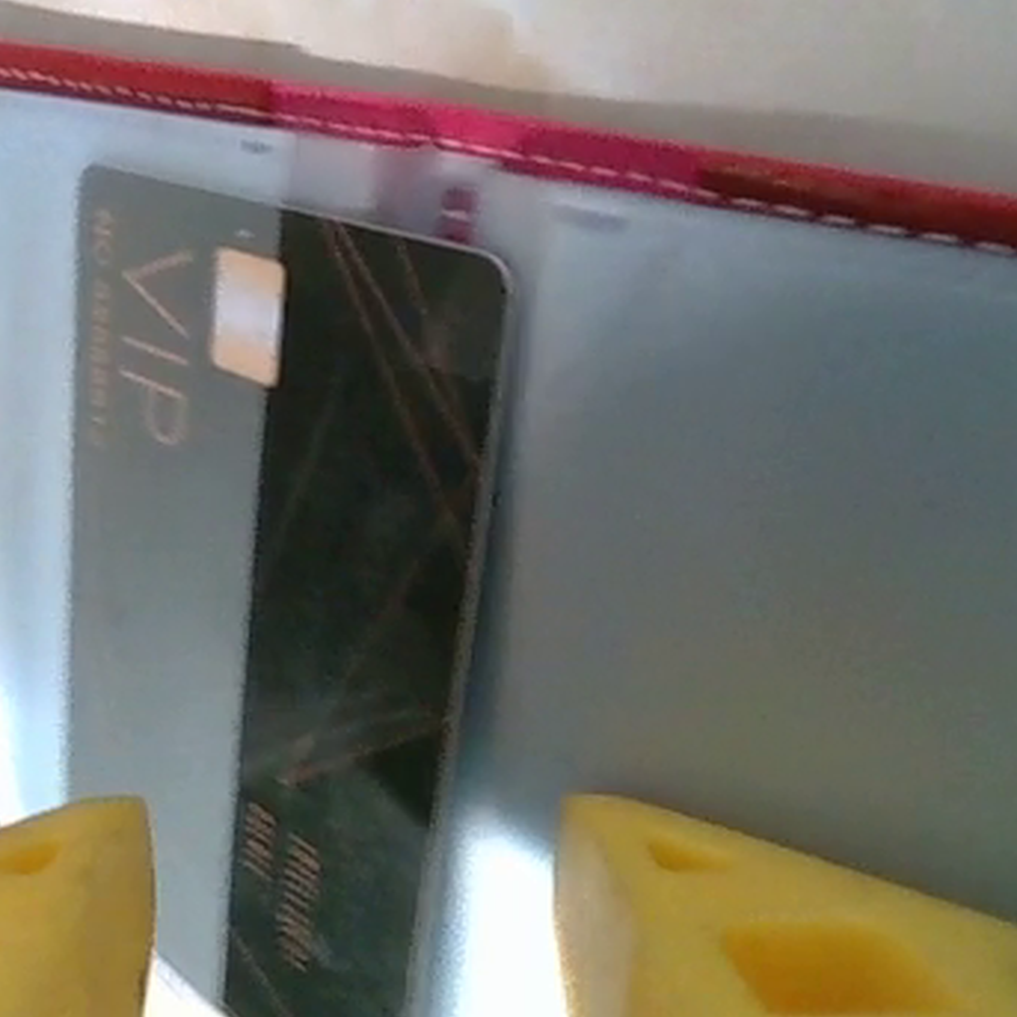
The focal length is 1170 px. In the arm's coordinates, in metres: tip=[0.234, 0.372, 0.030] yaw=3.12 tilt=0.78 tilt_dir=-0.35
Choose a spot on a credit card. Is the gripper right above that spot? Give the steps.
Credit card: pixel (348, 523)
Spot straight below the gripper: (459, 787)
Gap right in the image ≈ -0.013 m
Gap up in the image ≈ 0.022 m
Image right, in the arm's axes = (cos(yaw), sin(yaw)) = (cos(3.12), sin(3.12)) = (-1.000, 0.022)
Image up, in the arm's axes = (-sin(yaw), cos(yaw)) = (-0.022, -1.000)
Move = gap right · image right + gap up · image up = -0.013 · (-1.000, 0.022) + 0.022 · (-0.022, -1.000) = (0.013, -0.022) m
Target = tip + move = (0.234, 0.372) + (0.013, -0.022) = (0.247, 0.350) m
Distance to move = √(0.013² + (-0.022)²) = 0.026 m
Lined up (within 0.02 m)? 0.026 ≥ 0.02, so no
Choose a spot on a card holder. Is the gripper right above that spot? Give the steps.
Card holder: pixel (882, 550)
Spot straight below the gripper: (459, 787)
Gap right in the image ≈ 0.032 m
Gap up in the image ≈ 0.030 m
Image right, in the arm's axes = (cos(yaw), sin(yaw)) = (cos(3.12), sin(3.12)) = (-1.000, 0.022)
Image up, in the arm's axes = (-sin(yaw), cos(yaw)) = (-0.022, -1.000)
Move = gap right · image right + gap up · image up = 0.032 · (-1.000, 0.022) + 0.030 · (-0.022, -1.000) = (-0.033, -0.029) m
Target = tip + move = (0.234, 0.372) + (-0.033, -0.029) = (0.201, 0.343) m
Distance to move = √((-0.033)² + (-0.029)²) = 0.044 m
Lined up (within 0.02 m)? 0.044 ≥ 0.02, so no
